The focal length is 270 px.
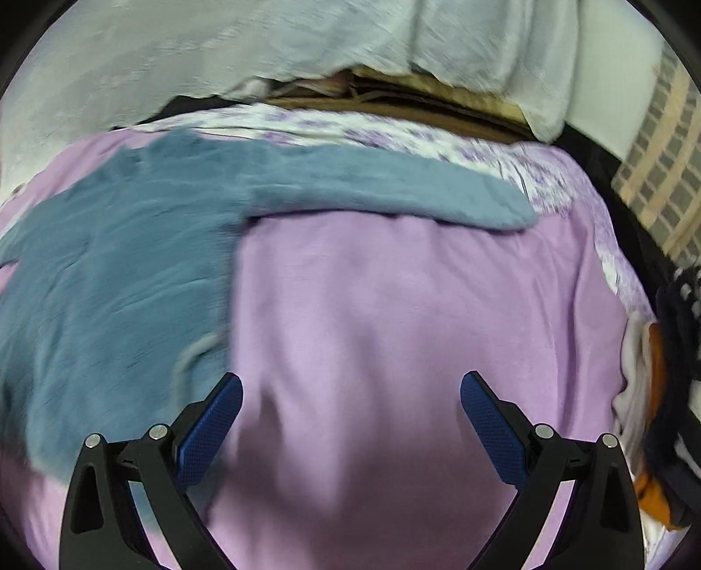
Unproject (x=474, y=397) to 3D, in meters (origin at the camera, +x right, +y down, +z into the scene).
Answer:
(0.051, 0.045, 0.095)

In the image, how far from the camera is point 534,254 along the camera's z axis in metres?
0.220

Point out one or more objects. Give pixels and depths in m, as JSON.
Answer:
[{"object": "sleeve", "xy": [395, 192], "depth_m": 0.235}]

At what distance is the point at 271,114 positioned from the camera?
347 mm

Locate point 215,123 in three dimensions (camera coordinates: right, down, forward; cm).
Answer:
(-21.4, -25.9, 33.8)

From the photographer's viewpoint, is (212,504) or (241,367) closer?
(212,504)

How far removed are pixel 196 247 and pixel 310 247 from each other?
7.9 cm

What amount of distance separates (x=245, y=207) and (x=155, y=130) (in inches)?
15.84

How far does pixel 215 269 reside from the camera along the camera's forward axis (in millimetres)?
151

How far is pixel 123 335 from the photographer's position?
110mm

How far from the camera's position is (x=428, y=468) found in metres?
0.101

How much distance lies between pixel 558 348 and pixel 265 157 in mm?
325

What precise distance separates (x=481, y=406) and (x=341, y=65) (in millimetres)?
606

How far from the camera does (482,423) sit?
85mm

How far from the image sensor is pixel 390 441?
11.0 centimetres

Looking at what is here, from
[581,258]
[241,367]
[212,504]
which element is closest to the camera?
[212,504]

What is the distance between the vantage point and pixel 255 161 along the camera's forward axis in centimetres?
25.6

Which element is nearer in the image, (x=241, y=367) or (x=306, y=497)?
(x=306, y=497)
